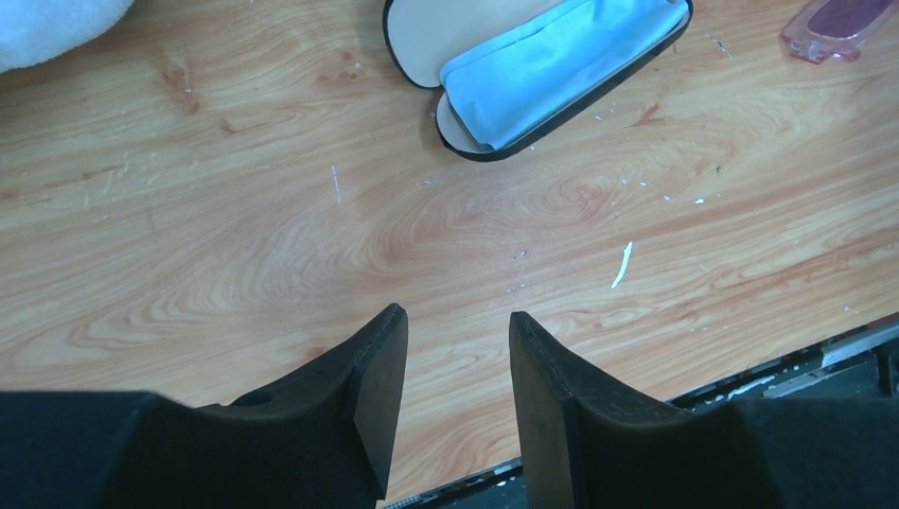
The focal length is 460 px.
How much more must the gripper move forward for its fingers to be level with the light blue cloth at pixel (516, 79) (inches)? 6.7 in.
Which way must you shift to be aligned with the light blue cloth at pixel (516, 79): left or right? Right.
